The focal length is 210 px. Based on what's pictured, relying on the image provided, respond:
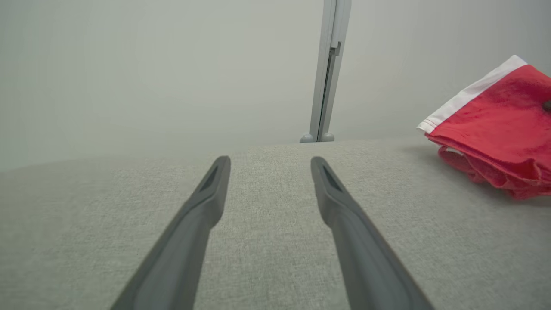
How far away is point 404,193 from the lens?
0.226 meters

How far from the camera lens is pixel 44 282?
0.463 feet

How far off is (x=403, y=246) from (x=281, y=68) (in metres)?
0.489

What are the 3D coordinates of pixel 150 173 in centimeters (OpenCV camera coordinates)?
(-15.8, 3.2, 26.7)

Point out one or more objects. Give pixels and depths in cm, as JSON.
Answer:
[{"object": "grey upright post", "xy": [329, 69], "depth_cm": 58.6}]

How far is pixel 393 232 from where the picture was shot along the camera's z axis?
18.0 centimetres

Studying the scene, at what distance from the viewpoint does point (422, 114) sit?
2.265 ft

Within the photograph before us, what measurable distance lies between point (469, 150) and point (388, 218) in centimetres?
13.1

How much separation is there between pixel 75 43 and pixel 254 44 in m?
0.404

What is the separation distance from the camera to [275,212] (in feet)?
0.667

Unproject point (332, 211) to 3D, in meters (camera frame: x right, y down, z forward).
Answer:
(0.022, 0.024, 0.081)

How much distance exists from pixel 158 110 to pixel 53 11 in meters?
0.290

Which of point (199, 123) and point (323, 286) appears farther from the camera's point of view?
point (199, 123)

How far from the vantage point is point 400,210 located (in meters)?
0.204

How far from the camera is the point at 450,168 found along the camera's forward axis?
0.273 meters

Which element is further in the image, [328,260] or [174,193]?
[174,193]

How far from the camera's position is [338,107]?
0.638m

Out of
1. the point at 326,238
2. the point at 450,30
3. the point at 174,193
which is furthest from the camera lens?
the point at 450,30
